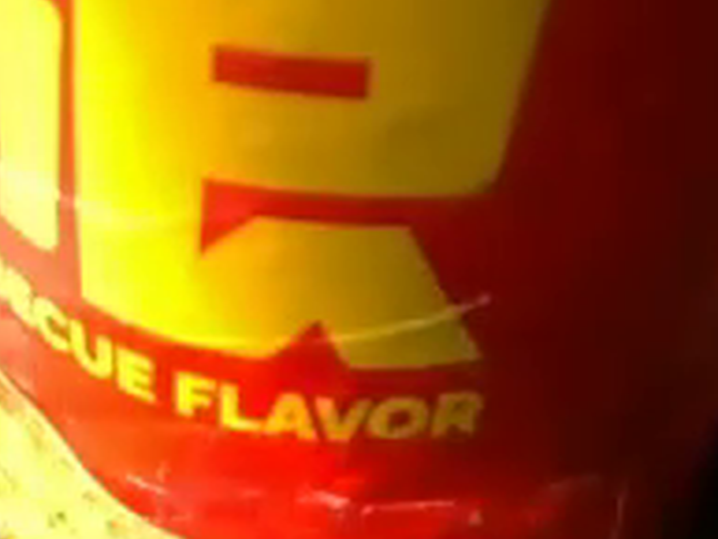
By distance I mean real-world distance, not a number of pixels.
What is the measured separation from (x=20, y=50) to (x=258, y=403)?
0.070 ft

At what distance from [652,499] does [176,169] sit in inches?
1.64

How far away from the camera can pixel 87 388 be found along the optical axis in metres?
0.06

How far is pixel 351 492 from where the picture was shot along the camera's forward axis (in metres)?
0.07

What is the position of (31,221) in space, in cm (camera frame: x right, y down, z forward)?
(-1.5, -0.2, 5.6)

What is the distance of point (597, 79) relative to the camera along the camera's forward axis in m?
0.05

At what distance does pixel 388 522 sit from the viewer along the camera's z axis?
6.9cm

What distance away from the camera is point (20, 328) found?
62 millimetres

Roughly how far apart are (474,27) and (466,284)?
1.4cm

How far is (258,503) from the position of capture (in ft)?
0.22

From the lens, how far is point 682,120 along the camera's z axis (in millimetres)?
53

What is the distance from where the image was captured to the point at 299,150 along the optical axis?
0.162ft

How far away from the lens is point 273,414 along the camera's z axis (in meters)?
0.06

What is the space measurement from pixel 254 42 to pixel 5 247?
0.76 inches

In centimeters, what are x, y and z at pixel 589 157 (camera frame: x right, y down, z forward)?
(0.9, -0.5, 5.2)

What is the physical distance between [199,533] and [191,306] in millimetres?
18

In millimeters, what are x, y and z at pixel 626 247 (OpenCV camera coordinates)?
(12, -1, 57)
